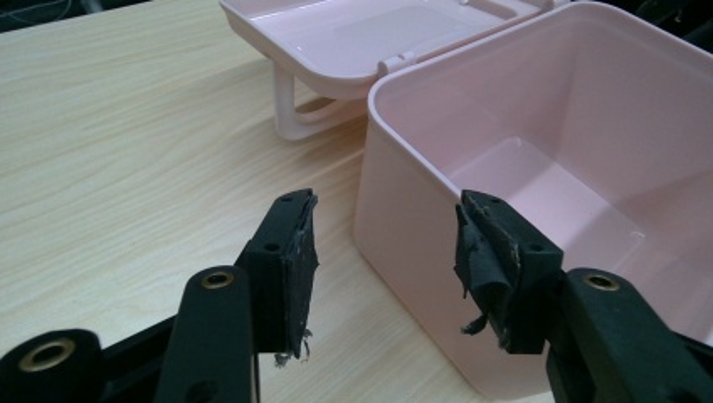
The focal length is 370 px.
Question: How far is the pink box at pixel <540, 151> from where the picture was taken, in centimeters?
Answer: Its depth is about 34.0 cm.

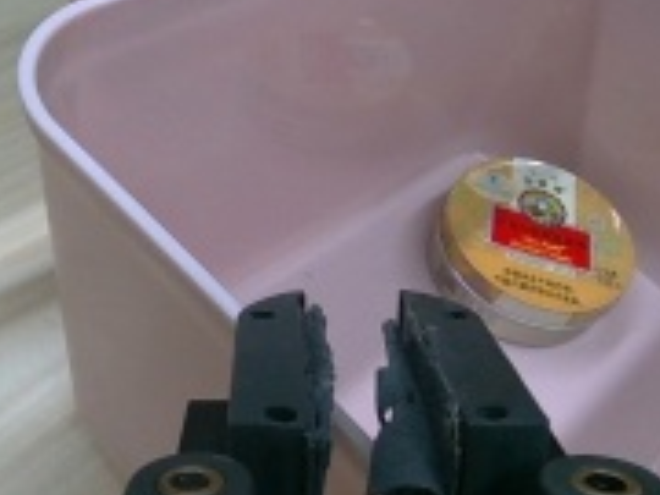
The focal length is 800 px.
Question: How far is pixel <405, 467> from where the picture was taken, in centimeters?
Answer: Its depth is about 8.3 cm.

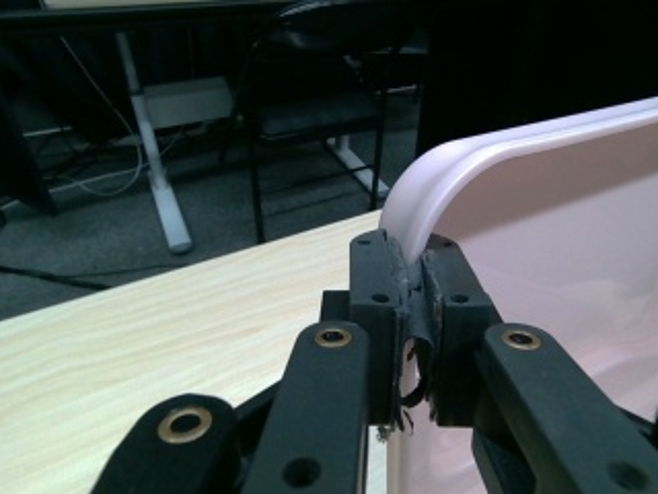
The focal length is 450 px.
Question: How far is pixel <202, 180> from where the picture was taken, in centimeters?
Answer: Its depth is about 179.3 cm.

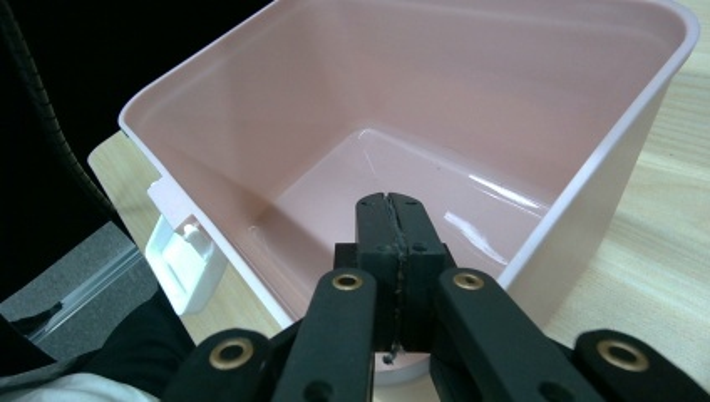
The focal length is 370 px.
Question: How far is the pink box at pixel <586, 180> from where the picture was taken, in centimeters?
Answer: Its depth is about 7.7 cm.

